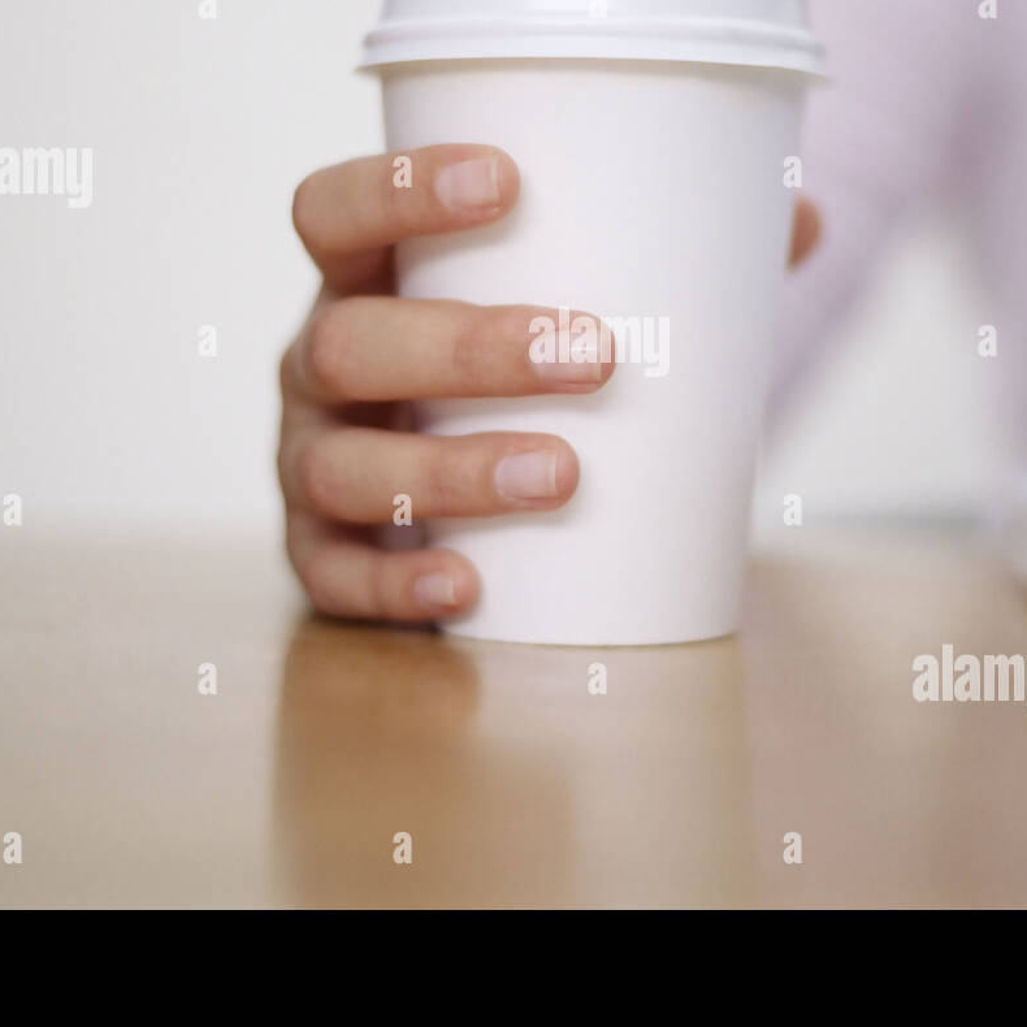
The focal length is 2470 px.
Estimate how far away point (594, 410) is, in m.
0.457
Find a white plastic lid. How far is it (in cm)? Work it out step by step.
Pixel: (593, 12)
Edges: (384, 9), (806, 16)
Apparent size = sqrt((806 - 384)**2 + (16 - 9)**2) = 422 px
Real size ~ 7.6 cm
Distance from the camera = focal length * real size / apparent size = 2470 * 7.6 / 422 = 44.5 cm
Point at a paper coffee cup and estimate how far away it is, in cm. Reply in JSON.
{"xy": [615, 247], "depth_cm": 44.8}
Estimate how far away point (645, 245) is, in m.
0.449
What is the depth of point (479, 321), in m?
0.456
